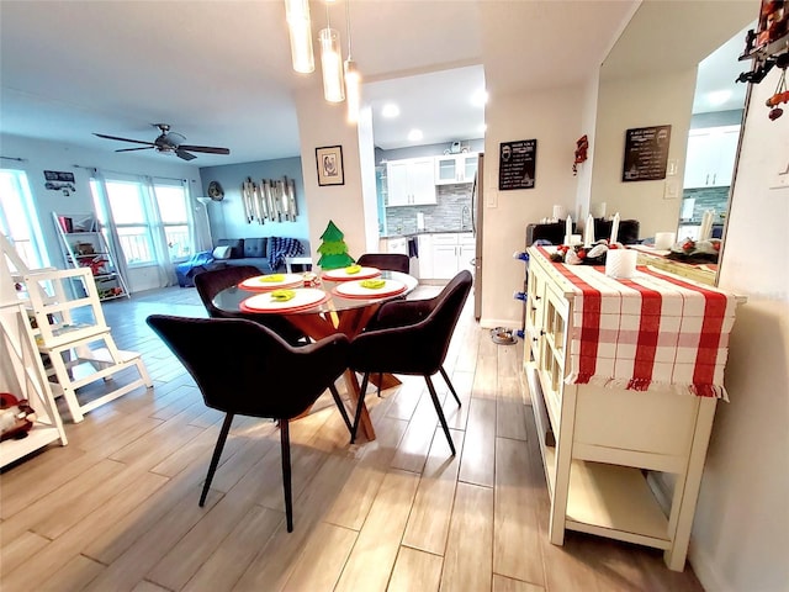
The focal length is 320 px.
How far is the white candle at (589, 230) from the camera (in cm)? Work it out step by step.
Endpoints: (589, 214), (589, 247)
Actual size ≈ 16.6 cm
Apparent size = 247 − 214 = 33 px
Distance from the camera = focal length × actual size ÷ apparent size = 320 × 16.6 ÷ 33 = 161.0 cm
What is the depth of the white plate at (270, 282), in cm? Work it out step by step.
Endpoints: (238, 285), (303, 278)
Actual size ≈ 38.8 cm
Apparent size = √((303 − 238)² + (285 − 278)²) = 65 px
Distance from the camera = focal length × actual size ÷ apparent size = 320 × 38.8 ÷ 65 = 191.0 cm
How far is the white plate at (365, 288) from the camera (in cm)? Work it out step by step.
Endpoints: (334, 291), (406, 286)
Actual size ≈ 38.0 cm
Apparent size = √((406 − 334)² + (291 − 286)²) = 72 px
Distance from the camera = focal length × actual size ÷ apparent size = 320 × 38.0 ÷ 72 = 168.9 cm
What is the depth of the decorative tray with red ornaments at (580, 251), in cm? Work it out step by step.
Endpoints: (549, 253), (607, 253)
Actual size ≈ 23.3 cm
Apparent size = 607 − 549 = 58 px
Distance from the camera = focal length × actual size ÷ apparent size = 320 × 23.3 ÷ 58 = 128.6 cm
